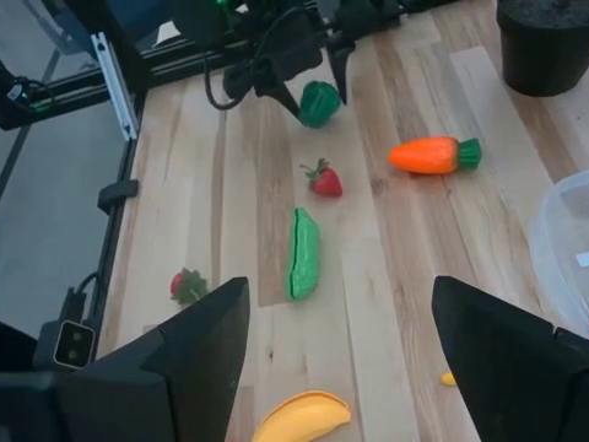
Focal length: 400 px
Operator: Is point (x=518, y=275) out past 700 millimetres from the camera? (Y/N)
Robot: N
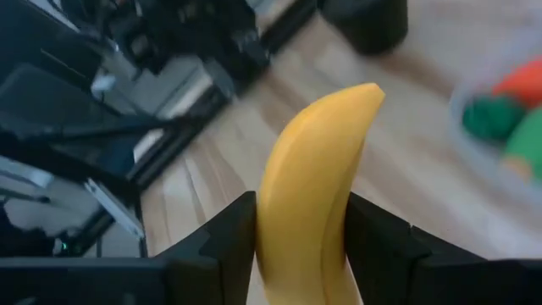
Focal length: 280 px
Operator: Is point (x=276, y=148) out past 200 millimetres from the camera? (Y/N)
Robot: N
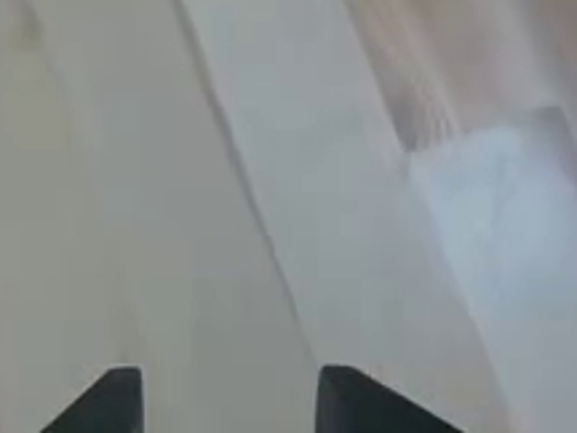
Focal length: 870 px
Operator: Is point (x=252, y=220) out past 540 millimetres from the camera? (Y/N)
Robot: N
